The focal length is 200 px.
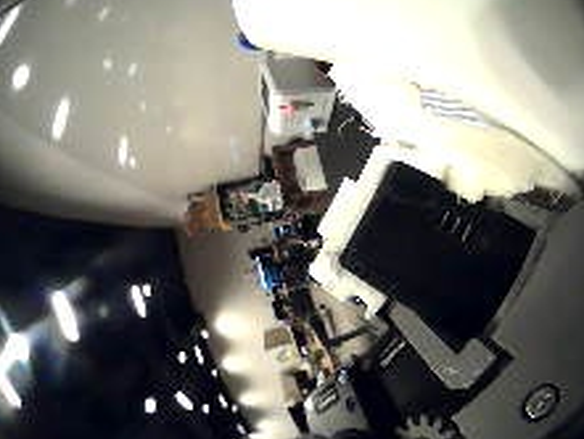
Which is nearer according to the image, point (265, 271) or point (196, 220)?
point (196, 220)

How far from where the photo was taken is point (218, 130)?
1.168 m

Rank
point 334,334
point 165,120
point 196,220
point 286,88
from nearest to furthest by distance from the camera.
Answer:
point 286,88
point 165,120
point 196,220
point 334,334

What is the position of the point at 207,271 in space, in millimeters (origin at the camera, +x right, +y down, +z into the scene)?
(-2803, 1756, 6441)

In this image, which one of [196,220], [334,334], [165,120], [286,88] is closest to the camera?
[286,88]

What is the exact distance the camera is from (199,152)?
141.1cm

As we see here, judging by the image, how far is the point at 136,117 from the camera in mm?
810

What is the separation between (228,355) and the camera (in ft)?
19.090

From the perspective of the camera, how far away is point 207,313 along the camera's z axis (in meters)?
6.181

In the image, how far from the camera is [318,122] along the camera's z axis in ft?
1.884

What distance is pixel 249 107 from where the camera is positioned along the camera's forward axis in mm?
989

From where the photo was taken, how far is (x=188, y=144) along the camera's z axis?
1246mm

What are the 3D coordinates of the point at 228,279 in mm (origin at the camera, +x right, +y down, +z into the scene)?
(-2050, 1949, 6360)

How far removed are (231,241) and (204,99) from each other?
6063 mm

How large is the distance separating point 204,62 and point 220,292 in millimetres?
6731

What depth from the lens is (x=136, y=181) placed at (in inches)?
64.52

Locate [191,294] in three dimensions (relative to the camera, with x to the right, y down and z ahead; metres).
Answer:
(-3.384, 2.606, 6.318)

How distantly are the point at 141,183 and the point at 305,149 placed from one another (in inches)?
66.73

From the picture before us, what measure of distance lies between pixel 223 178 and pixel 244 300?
5.112 metres

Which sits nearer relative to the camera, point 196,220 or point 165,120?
point 165,120

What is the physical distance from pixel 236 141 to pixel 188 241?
247.57 inches

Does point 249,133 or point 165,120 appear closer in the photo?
point 165,120

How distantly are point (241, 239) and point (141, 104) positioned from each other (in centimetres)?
599.5
